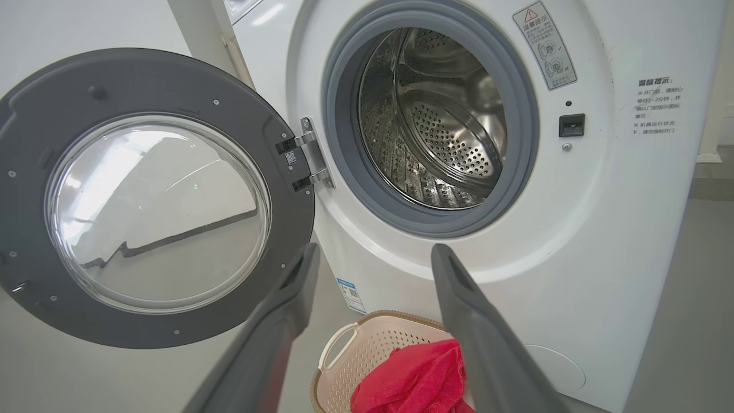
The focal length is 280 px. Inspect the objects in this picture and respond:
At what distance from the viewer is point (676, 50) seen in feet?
0.618

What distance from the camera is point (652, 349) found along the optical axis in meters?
0.295

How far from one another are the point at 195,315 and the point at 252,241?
0.143m

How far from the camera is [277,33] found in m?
0.398

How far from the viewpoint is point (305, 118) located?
18.87 inches

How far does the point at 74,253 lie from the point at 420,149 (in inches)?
24.31

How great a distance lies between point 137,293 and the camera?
15.53 inches

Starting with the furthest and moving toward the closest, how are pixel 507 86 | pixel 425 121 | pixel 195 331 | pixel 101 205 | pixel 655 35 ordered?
pixel 425 121 > pixel 195 331 > pixel 101 205 > pixel 507 86 > pixel 655 35

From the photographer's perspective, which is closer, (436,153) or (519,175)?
(519,175)

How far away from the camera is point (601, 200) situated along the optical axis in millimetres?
264

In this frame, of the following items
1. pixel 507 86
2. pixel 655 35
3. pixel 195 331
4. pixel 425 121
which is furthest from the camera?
pixel 425 121

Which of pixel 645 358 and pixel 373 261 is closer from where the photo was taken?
pixel 645 358

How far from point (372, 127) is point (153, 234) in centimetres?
39.7

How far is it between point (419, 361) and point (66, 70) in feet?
1.900

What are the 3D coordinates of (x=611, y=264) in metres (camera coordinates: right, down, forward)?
(0.250, 0.062, 0.282)

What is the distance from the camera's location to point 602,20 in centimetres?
20.6

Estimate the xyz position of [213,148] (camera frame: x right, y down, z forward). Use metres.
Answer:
(-0.219, -0.079, 0.395)

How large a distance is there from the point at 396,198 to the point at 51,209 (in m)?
0.476

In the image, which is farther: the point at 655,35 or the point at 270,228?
the point at 270,228

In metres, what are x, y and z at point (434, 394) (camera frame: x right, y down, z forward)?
(0.089, 0.256, 0.374)

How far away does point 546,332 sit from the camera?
37.1cm

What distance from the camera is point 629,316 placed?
0.294 metres

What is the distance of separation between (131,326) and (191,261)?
0.117 metres
